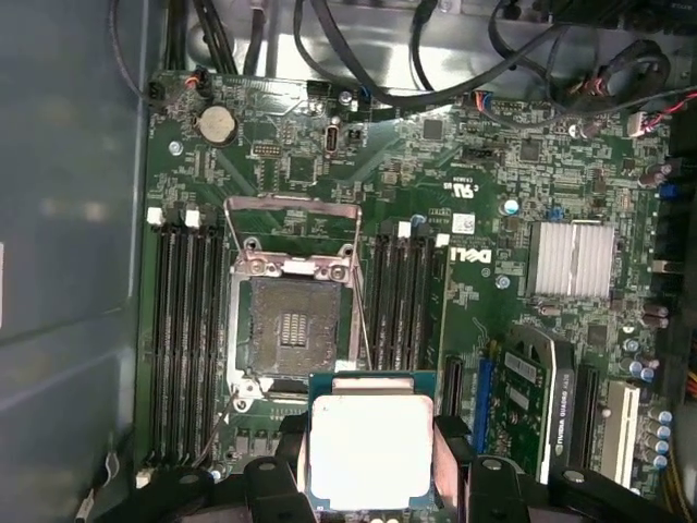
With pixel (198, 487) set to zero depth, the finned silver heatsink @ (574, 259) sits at 14.8 cm.
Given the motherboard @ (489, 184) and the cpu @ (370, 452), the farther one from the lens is the motherboard.
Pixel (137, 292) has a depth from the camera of 24.9 cm.
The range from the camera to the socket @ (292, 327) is 25.0 cm.
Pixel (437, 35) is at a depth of 26.0 cm.
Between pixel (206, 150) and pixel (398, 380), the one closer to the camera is pixel (398, 380).
